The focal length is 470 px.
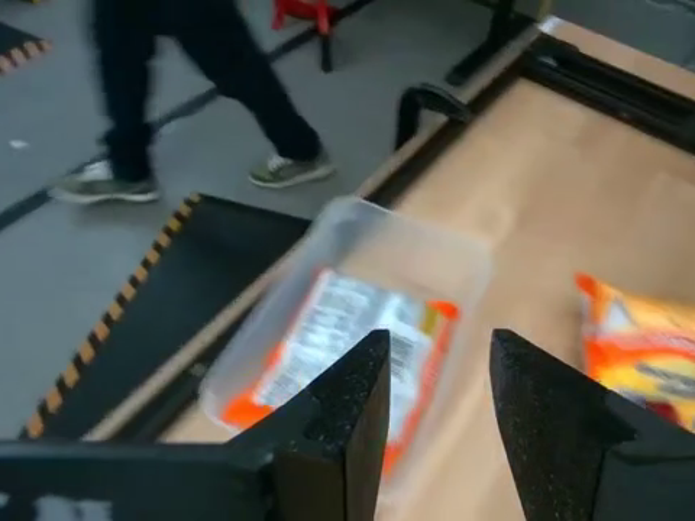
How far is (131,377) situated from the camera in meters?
1.175

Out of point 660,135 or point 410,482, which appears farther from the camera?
point 660,135

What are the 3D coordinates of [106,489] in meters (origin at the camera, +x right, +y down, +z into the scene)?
(-0.019, 0.018, 0.038)

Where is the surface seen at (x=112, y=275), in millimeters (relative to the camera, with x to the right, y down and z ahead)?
(-680, 45, 1434)

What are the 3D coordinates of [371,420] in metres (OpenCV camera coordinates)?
(0.004, 0.026, 0.075)

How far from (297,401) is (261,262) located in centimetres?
132.8

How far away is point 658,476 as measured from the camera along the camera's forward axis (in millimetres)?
45

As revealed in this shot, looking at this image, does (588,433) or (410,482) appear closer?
(588,433)

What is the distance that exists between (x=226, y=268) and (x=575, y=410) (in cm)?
135.2

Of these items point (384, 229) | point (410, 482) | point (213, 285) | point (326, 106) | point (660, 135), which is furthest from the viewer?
point (326, 106)

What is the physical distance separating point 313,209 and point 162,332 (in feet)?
1.932

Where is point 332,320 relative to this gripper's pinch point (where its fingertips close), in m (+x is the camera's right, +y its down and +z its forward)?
(-0.031, 0.021, 0.212)

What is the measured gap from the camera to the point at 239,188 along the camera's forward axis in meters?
1.639

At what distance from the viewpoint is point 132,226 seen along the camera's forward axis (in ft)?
5.057

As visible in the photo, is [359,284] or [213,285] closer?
[359,284]

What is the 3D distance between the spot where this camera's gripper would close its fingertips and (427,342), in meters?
0.211

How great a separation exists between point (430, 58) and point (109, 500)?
2.282 m

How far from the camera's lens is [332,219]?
0.350 m

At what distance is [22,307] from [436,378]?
1.412 meters

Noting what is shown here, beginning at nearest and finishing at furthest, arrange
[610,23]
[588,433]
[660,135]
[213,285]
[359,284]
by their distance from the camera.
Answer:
[588,433], [359,284], [660,135], [213,285], [610,23]

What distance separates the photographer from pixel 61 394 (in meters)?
1.158

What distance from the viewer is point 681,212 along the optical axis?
1.460 feet

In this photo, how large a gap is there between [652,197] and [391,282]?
0.299 meters

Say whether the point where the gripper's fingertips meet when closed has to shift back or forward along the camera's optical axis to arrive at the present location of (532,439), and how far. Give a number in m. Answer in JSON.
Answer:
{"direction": "back", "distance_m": 0.030}

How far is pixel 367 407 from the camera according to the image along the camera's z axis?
0.230 ft

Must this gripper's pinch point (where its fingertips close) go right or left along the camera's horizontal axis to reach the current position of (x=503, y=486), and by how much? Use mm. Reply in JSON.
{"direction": "right", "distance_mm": 82}

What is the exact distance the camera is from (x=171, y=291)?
1.321 meters
